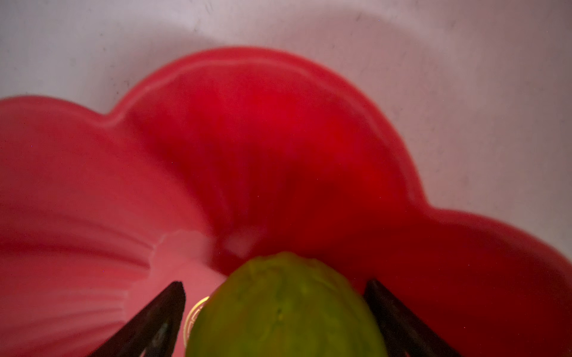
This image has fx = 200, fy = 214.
Input: Compute the distance from the fingertips to the bumpy lime-green ball at (x=284, y=308). A rough figure will do. Spell it out.
Output: thirty-one millimetres
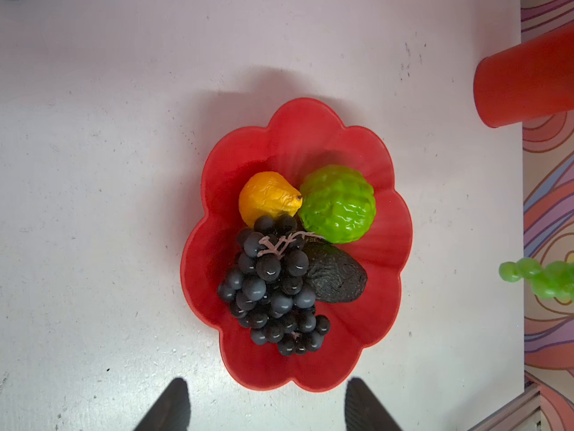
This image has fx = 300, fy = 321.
Input: Compute the distance from the fingertips to the bumpy green ball at (x=337, y=213). A rough figure will do. Spell it out.
Output: two hundred one millimetres
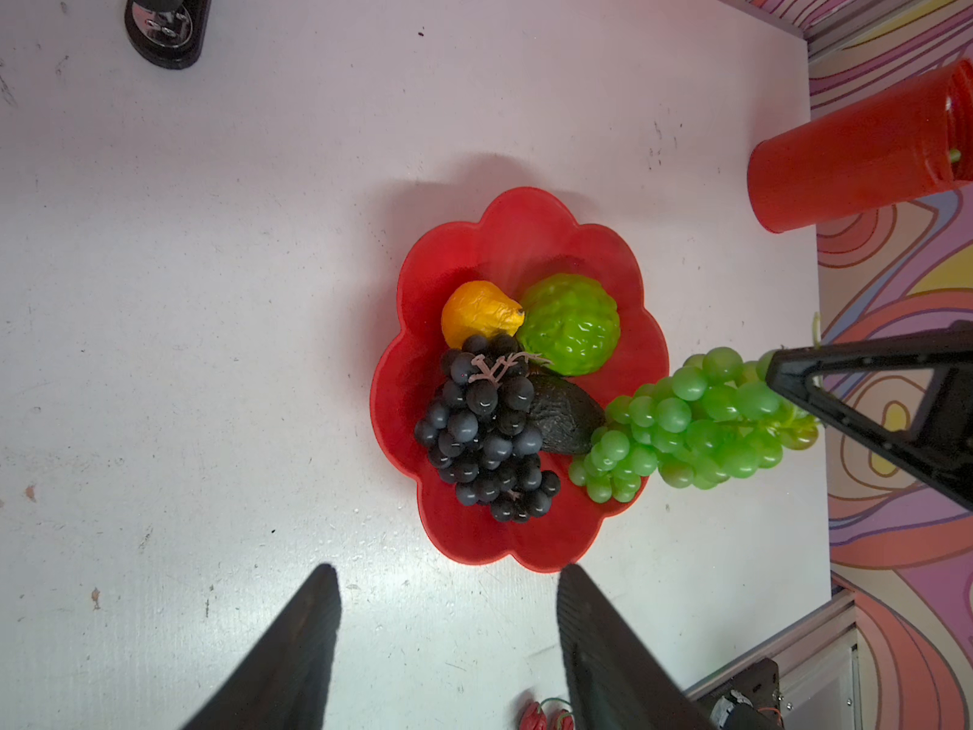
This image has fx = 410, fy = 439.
Input: Compute the distance from the fingertips to the avocado at (x=567, y=414). A rough figure will do. Spell it out.
Output: two hundred fourteen millimetres
